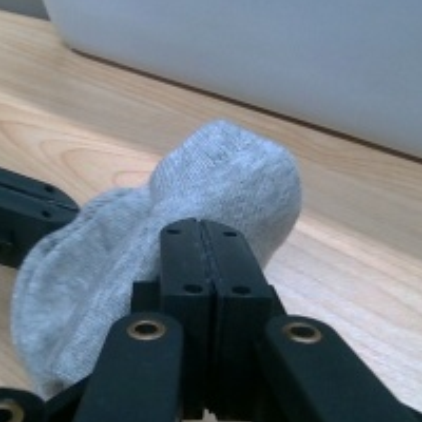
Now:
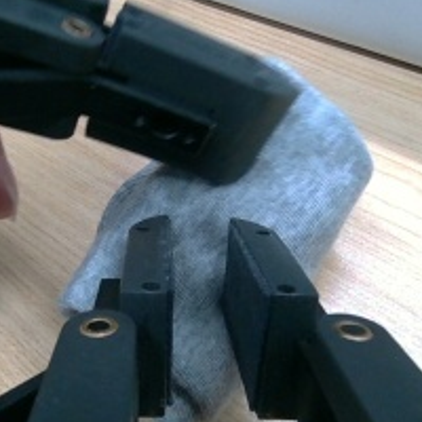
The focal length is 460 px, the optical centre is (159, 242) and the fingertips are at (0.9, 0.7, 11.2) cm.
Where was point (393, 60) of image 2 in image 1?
[245, 103]
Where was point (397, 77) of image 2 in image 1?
[247, 119]
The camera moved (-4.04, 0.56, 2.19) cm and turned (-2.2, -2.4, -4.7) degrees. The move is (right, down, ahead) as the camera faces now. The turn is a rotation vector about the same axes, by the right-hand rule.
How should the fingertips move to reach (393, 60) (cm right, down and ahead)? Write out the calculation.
Match in image 1: (245, 103)
Lens distortion: small
Without the rotation = (245, 103) rotated by (2.2, 2.4, 4.7) degrees = (278, 91)
Parallax in x = 278 - 393 = -115 px
Pixels from centre = 278 - 159 = 119 px
Depth = (focal length * move right - pixels from centre * move ahead) / parallax = (460 * (-4.04) - 119 * 2.19) / (-115) = (-1858.4 - 260.61) / (-115) = -2119.01 / (-115) = 18.4 cm
Right of the camera = (x - centre x) * depth / focal length = (393 - 159) * 18.4 / 460 = 9.4 cm
Down from the camera = (y - centre y) * depth / focal length = (60 - 242) * 18.4 / 460 = -7.3 cm
Offset = (right, down, depth) - fingertips = (9.4, -7.3, 18.4) - (0.9, 0.7, 11.2) = (8.5, -8.0, 7.2) cm
Between the fingers? no
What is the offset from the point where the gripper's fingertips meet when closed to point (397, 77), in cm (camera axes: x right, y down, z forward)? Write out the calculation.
Match in image 1: (247, 119)
Lens distortion: small
Without the rotation = (247, 119) rotated by (2.2, 2.4, 4.7) degrees = (279, 107)
Parallax in x = 279 - 397 = -118 px
Pixels from centre = 279 - 159 = 120 px
Depth = (focal length * move right - pixels from centre * move ahead) / parallax = (460 * (-4.04) - 120 * 2.19) / (-118) = (-1858.4 - 262.8) / (-118) = -2121.2 / (-118) = 18.0 cm
Right of the camera = (x - centre x) * depth / focal length = (397 - 159) * 18.0 / 460 = 9.3 cm
Down from the camera = (y - centre y) * depth / focal length = (77 - 242) * 18.0 / 460 = -6.5 cm
Offset = (right, down, depth) - fingertips = (9.3, -6.5, 18.0) - (0.9, 0.7, 11.2) = (8.4, -7.2, 6.8) cm
Between the fingers? no
